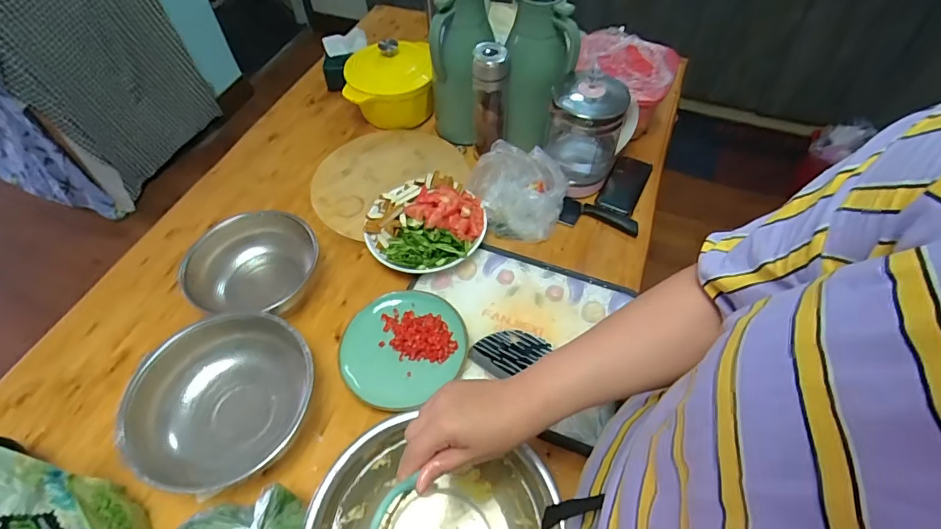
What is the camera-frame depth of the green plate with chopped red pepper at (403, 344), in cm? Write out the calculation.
Edges: (338, 350), (468, 350)
Actual size parallel to the image plane: about 20.0 cm
Size in the image = 468 - 338 = 130 px
Focal length: about 470 px
Distance = focal length * actual size / size in the image = 470 * 20.0 / 130 = 72.3 cm
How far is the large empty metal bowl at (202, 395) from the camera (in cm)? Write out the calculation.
Edges: (119, 405), (309, 405)
Actual size parallel to the image plane: about 26.8 cm
Size in the image = 309 - 119 = 190 px
Distance = focal length * actual size / size in the image = 470 * 26.8 / 190 = 66.3 cm
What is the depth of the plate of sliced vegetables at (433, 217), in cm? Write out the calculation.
Edges: (365, 223), (487, 223)
Actual size parallel to the image plane: about 21.8 cm
Size in the image = 487 - 365 = 122 px
Distance = focal length * actual size / size in the image = 470 * 21.8 / 122 = 84.0 cm
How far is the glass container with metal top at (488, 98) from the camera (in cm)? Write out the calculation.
Edges: (487, 41), (487, 152)
Actual size parallel to the image plane: about 21.7 cm
Size in the image = 152 - 41 = 111 px
Distance = focal length * actual size / size in the image = 470 * 21.7 / 111 = 91.9 cm
